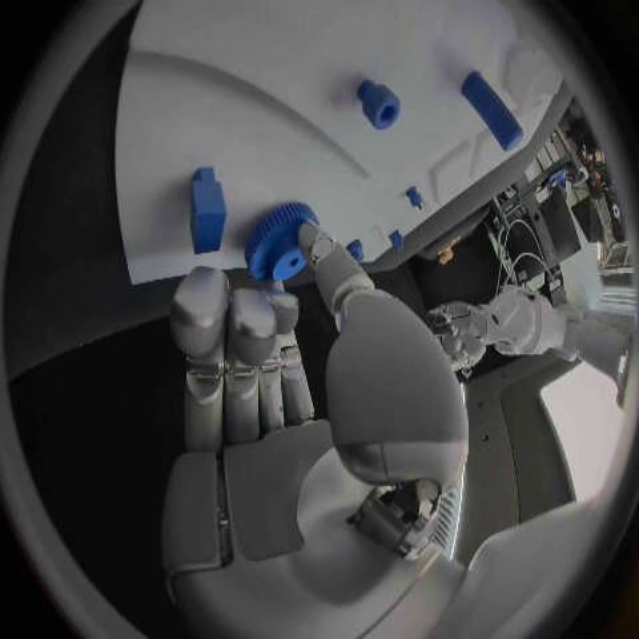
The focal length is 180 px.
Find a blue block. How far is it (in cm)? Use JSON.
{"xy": [207, 208], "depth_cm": 5.5}
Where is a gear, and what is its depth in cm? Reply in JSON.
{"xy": [277, 242], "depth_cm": 12.7}
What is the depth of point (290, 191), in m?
0.102
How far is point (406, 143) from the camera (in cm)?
9.1
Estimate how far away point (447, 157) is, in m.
0.119
